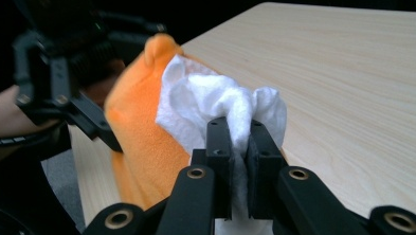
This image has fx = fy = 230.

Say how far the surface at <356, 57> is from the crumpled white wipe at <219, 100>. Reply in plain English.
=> distance from the surface at <356, 57> to the crumpled white wipe at <219, 100> is roughly 33.4 centimeters
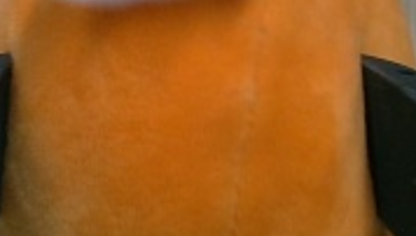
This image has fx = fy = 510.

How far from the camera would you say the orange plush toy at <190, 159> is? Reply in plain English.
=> Looking through the camera, the orange plush toy at <190, 159> is about 7.4 centimeters away.
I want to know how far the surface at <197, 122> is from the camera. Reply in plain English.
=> The depth of the surface at <197, 122> is 7.4 centimeters.
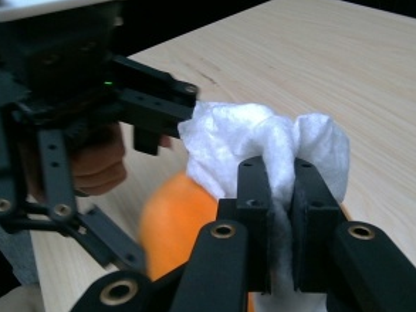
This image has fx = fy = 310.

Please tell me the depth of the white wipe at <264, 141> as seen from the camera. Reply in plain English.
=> From the lens, the white wipe at <264, 141> is about 10.1 centimeters away.
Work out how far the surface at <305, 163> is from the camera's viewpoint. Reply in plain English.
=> Along the camera's viewing axis, the surface at <305, 163> is 9.5 centimeters out.
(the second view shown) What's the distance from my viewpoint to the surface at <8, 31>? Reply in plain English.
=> The distance between the lens and the surface at <8, 31> is 8.6 centimeters.
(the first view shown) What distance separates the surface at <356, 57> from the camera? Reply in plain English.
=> Judging by eye, the surface at <356, 57> is 34.3 centimeters from the camera.
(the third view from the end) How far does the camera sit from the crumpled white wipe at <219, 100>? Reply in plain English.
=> The image puts the crumpled white wipe at <219, 100> at a depth of 10.5 centimeters.
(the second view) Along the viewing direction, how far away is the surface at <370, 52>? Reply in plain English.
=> The estimated depth of the surface at <370, 52> from the camera is 9.7 centimeters.
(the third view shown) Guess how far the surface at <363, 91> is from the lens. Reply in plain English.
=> The distance from the camera to the surface at <363, 91> comes out to 35.0 centimeters.
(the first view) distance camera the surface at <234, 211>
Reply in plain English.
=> Measured from the camera, the surface at <234, 211> is 8.5 centimeters away.
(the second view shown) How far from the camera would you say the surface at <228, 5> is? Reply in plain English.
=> The camera sees the surface at <228, 5> at a depth of 7.6 centimeters.
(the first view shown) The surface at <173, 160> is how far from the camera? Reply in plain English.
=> From where the picture was taken, the surface at <173, 160> is about 11.6 centimeters away.
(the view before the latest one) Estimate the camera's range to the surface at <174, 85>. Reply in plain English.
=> The surface at <174, 85> sits 7.4 centimeters from the camera.
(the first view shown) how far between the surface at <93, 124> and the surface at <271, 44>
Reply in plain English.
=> Taking depth into account, the surface at <93, 124> and the surface at <271, 44> are 39.7 centimeters apart.
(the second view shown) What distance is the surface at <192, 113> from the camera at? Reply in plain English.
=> Judging by eye, the surface at <192, 113> is 7.4 centimeters from the camera.
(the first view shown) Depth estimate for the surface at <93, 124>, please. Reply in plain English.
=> The surface at <93, 124> is at a depth of 13.5 centimeters.
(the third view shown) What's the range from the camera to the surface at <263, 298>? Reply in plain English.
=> The surface at <263, 298> lies at roughly 8.7 centimeters from the camera.
